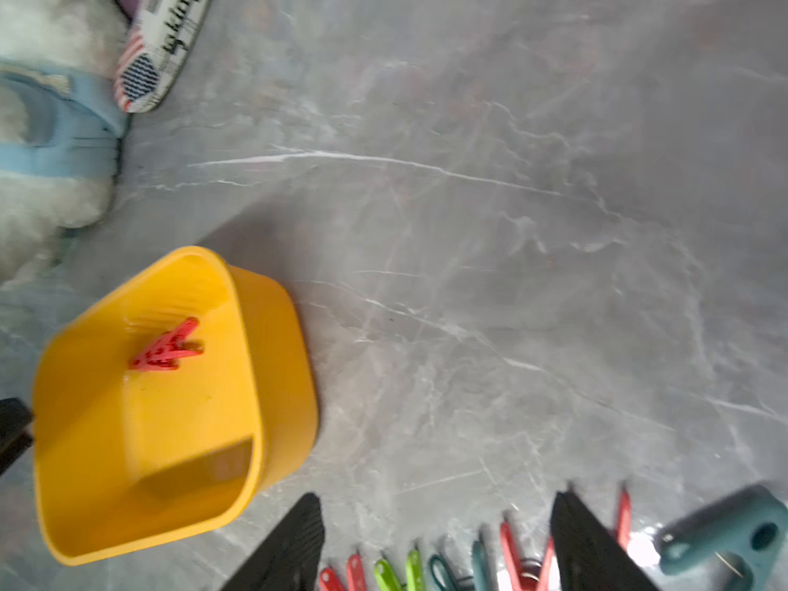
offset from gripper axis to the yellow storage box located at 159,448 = left by 0.246 m, down by 0.162 m
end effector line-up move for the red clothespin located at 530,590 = right by 0.054 m, down by 0.122 m
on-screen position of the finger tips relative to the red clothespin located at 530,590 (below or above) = above
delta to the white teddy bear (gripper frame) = left by 0.328 m, up by 0.089 m, forward by 0.270 m
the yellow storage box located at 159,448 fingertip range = 0.341 m
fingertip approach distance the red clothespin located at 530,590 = 0.046 m
